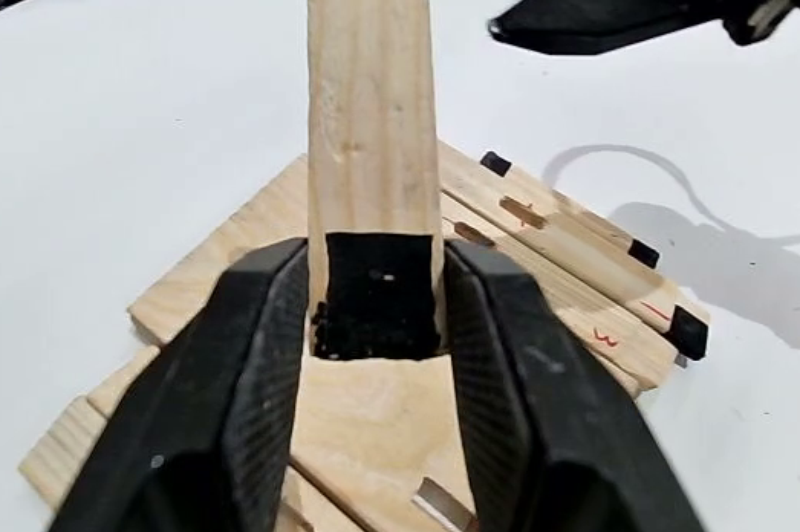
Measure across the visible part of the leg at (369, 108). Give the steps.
Real size ≈ 2.8 cm
Endpoints: (309, 109), (435, 108)
Size in the image = sqrt((435 - 309)^2 + (109 - 108)^2) = 126 px
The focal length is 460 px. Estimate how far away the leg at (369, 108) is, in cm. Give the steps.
Distance = focal length * real size / size in the image = 460 * 2.8 / 126 = 10.2 cm
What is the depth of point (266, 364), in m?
0.066
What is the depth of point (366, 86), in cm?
10.6
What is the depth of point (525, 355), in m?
0.062
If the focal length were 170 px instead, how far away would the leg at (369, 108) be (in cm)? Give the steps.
Distance = focal length * real size / size in the image = 170 * 2.8 / 126 = 3.8 cm
